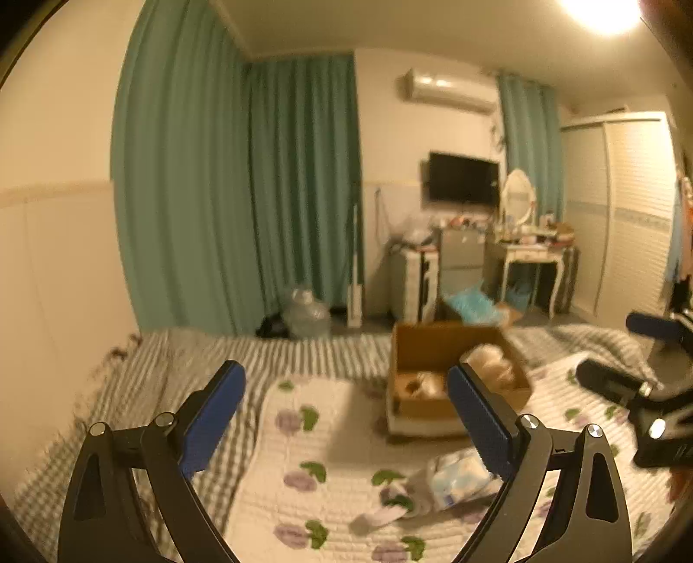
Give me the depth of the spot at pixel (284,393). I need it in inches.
16.5 in
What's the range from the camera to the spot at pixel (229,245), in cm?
158.5 cm
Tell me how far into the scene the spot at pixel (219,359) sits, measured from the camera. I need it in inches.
22.0 in
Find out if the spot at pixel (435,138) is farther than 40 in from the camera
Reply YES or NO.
YES
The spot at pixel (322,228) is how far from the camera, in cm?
217.7 cm
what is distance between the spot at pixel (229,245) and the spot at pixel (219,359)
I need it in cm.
120.6 cm
